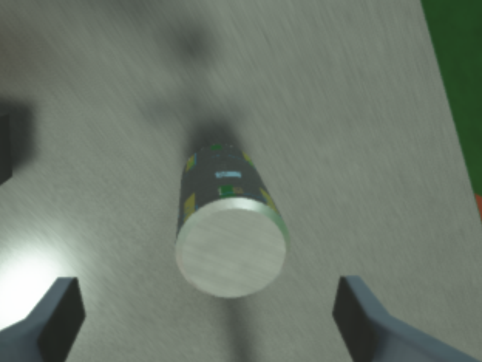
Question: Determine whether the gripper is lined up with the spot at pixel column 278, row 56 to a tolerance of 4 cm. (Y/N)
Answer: N

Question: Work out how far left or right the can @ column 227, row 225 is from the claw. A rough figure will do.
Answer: Should be 1 cm right.

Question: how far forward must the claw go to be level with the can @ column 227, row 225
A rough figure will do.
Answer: About 6 cm, forward only.

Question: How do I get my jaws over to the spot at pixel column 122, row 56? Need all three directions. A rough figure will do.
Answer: To get to the spot at pixel column 122, row 56: 6 cm left, 7 cm up and 18 cm forward.

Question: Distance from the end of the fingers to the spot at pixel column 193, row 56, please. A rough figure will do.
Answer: Distance is 20 cm.

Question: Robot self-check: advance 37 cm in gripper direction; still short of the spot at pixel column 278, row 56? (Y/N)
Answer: N

